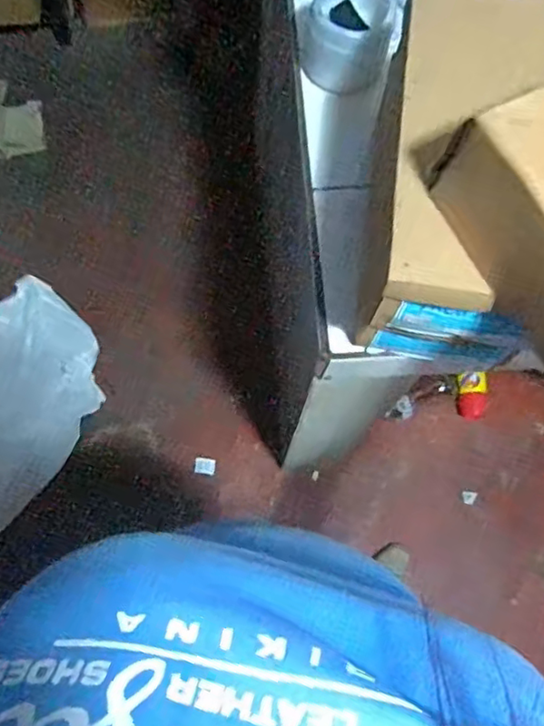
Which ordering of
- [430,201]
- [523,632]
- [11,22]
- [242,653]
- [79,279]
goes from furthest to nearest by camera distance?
[11,22] → [79,279] → [523,632] → [430,201] → [242,653]

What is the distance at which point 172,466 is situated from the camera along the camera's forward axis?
56.86 inches

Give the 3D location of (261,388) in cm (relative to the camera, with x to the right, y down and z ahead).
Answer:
(-2.8, 6.5, 144.1)

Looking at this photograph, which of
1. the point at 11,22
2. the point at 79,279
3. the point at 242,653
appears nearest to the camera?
the point at 242,653

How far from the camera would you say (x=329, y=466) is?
1.37 meters

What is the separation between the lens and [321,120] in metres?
0.72

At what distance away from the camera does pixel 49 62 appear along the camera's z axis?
6.037ft

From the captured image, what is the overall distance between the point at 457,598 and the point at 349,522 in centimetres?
30.6

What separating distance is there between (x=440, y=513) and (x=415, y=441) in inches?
7.28

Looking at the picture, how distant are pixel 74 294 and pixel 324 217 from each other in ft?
3.28

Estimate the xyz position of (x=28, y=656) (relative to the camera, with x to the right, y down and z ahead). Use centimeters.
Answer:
(-9.3, 11.2, 21.6)

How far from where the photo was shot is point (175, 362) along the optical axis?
1.51 metres

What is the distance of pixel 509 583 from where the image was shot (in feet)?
4.49

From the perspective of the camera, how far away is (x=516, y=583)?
4.467 feet

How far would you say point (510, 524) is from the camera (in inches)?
54.85

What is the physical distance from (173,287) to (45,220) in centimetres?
36.8

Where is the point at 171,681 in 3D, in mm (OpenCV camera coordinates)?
(-36, 113, 204)

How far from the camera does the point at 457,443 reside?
4.715ft

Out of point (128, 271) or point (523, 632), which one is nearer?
point (523, 632)

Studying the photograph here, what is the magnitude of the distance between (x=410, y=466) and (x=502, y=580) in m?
0.33

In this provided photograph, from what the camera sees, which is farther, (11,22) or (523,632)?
(11,22)

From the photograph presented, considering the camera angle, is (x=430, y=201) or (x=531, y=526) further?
(x=531, y=526)

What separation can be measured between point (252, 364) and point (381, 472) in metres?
0.41
